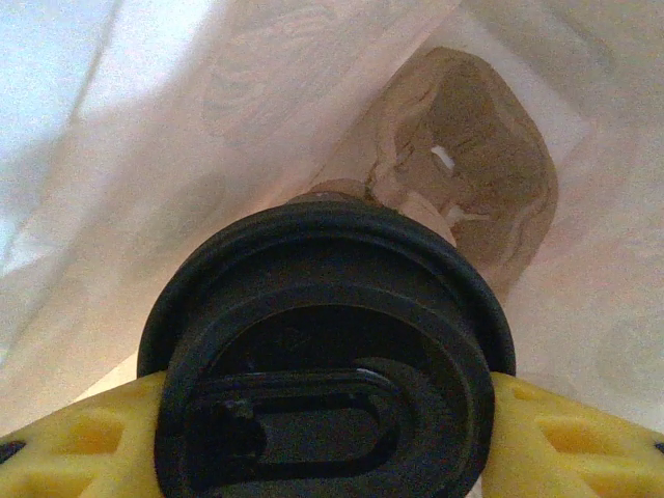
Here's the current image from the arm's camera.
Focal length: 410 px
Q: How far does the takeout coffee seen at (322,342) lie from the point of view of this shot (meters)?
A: Approx. 0.073 meters.
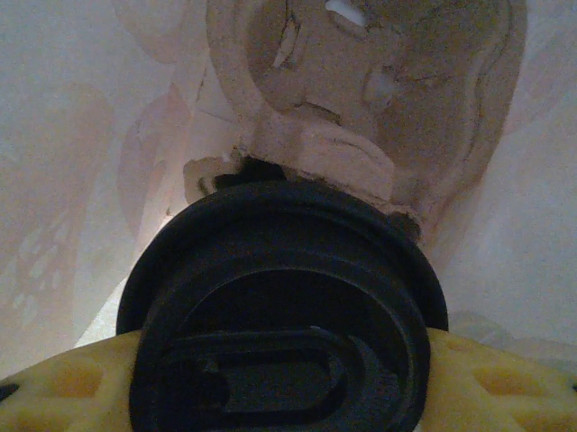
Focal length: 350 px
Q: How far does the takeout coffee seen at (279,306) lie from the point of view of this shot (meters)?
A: Approx. 0.077 meters.
